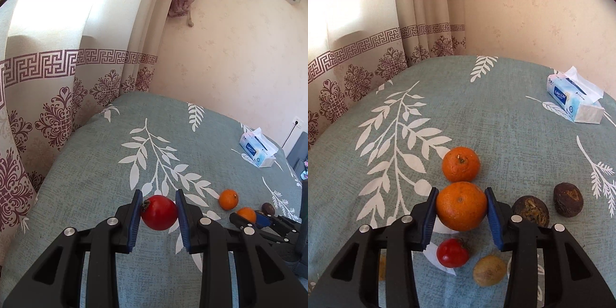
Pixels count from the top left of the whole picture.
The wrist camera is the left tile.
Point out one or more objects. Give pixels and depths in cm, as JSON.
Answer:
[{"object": "red tomato", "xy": [159, 212], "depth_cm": 10.0}]

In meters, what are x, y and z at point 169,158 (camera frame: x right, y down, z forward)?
(0.032, 0.009, 0.305)

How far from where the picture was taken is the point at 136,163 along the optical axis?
0.269 metres

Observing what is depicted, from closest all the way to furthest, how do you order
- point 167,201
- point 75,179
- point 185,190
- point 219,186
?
point 167,201 < point 75,179 < point 185,190 < point 219,186

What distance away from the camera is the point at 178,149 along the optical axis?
33.7 cm

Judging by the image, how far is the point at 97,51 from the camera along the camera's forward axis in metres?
0.334

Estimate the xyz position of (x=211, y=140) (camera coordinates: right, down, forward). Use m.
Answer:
(0.170, -0.040, 0.407)

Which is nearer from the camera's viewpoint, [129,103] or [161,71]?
[129,103]

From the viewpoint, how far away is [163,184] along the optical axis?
25.3 cm

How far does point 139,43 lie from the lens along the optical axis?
1.466 ft

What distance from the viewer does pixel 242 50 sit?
2.501ft

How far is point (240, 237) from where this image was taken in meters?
0.060

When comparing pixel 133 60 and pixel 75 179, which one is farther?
pixel 133 60

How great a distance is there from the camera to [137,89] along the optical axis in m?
0.744

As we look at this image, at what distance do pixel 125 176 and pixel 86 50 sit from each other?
368mm

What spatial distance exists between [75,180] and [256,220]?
0.999 ft

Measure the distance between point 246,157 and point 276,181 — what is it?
13.9 centimetres

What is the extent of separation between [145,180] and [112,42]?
42.0 centimetres
